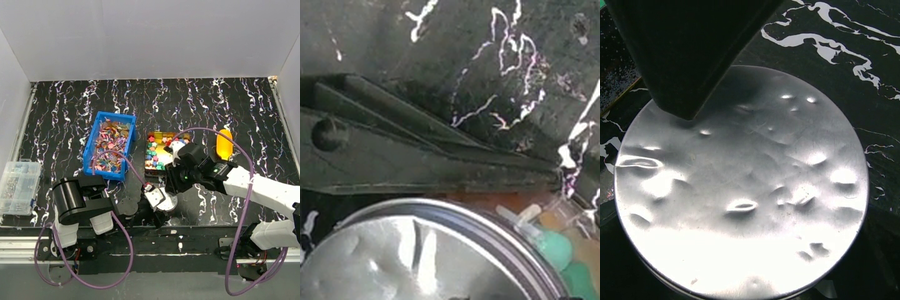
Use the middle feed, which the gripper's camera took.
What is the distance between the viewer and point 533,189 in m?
0.20

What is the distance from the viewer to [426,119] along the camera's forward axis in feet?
0.69

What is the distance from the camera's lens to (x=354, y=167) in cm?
16.4

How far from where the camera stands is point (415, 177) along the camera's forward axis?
0.566 ft

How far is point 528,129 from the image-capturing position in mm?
212

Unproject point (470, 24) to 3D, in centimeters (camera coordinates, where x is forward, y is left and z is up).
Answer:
(21.8, -0.8, 4.1)

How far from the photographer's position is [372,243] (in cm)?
16.2

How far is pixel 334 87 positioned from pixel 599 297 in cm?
10.3

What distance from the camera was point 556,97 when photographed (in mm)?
207

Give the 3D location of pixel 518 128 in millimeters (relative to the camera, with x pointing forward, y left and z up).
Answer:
(214, -24, 7)

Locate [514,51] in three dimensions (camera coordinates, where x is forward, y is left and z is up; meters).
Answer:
(0.212, -0.022, 0.032)

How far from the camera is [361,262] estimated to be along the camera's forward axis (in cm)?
16.5

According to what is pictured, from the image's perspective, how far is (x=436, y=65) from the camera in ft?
0.74

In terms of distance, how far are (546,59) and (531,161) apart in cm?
3.4

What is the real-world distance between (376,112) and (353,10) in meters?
0.05
